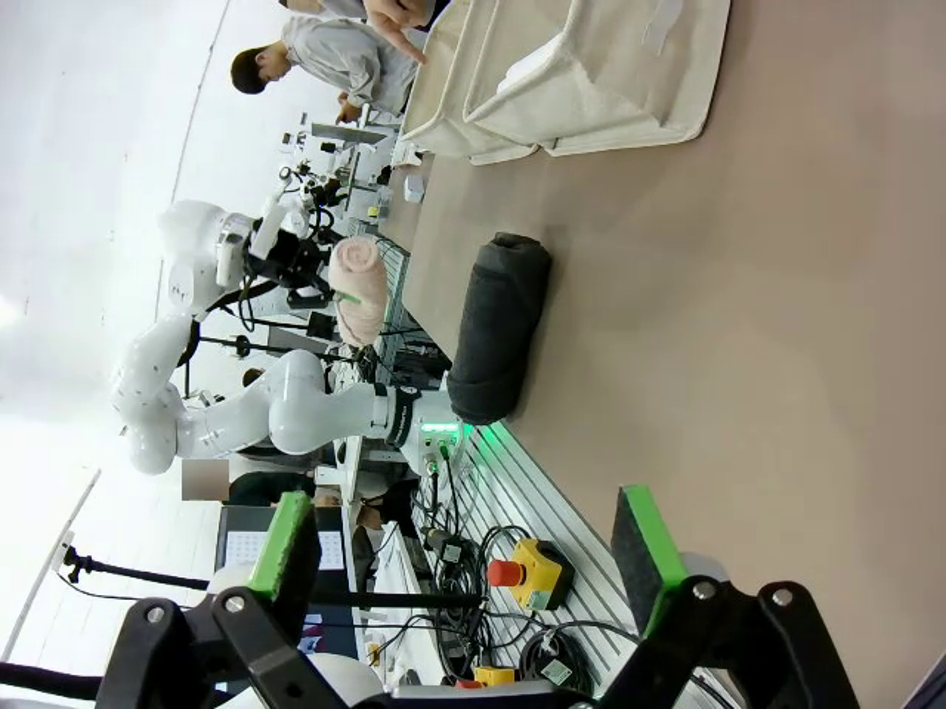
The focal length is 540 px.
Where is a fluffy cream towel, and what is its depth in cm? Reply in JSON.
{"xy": [356, 265], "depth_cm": 74.2}
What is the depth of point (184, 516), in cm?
340.7
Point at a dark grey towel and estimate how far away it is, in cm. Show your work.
Pixel: (510, 269)
Edges: (473, 423), (520, 237)
Size in the image = √((520 - 473)² + (423 - 237)²) = 192 px
Actual size ≈ 20.7 cm
Depth = focal length · actual size / size in the image = 540 · 20.7 / 192 = 58.2 cm
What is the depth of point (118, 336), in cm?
430.5
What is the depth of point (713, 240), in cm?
34.8
